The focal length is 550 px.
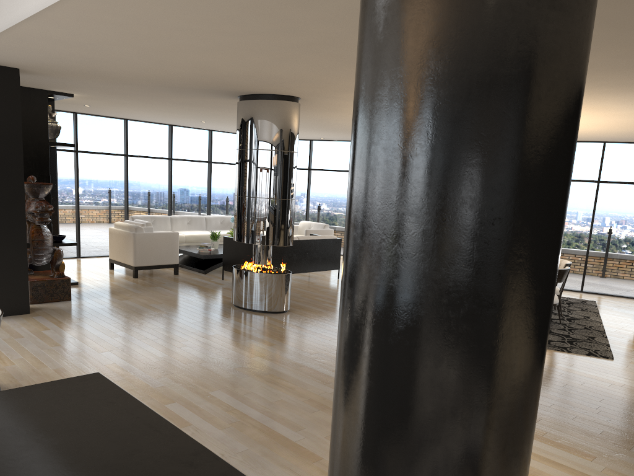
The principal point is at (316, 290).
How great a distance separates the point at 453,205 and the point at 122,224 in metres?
8.28

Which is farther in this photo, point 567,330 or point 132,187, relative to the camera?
point 132,187

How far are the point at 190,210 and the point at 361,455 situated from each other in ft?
35.2

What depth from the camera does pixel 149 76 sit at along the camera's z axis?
593 cm

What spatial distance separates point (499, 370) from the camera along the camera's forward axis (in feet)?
6.95

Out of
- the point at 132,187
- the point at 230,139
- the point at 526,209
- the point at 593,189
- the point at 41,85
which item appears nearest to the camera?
the point at 526,209

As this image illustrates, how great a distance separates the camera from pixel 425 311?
207 centimetres

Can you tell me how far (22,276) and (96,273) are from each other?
2.95m

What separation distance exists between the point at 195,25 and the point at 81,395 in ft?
10.1

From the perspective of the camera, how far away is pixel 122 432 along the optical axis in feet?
4.53

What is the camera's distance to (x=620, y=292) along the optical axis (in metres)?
9.97

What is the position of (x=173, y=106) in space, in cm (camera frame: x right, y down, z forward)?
(-221, -283, 841)

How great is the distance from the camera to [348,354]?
2.26 metres

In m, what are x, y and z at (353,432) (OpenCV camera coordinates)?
(0.15, 0.59, 2.28)

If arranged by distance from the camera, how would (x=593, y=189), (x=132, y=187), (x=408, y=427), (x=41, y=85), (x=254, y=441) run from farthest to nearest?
(x=132, y=187)
(x=593, y=189)
(x=41, y=85)
(x=254, y=441)
(x=408, y=427)

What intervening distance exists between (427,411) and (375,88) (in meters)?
1.24

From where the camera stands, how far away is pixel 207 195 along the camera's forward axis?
12492mm

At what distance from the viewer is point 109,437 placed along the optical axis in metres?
1.35

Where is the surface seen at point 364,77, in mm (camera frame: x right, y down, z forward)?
(182, -805, 2072)

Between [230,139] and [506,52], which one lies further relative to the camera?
[230,139]

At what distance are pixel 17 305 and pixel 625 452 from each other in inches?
246

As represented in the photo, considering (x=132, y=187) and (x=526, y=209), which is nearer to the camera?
(x=526, y=209)

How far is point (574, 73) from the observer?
1972mm
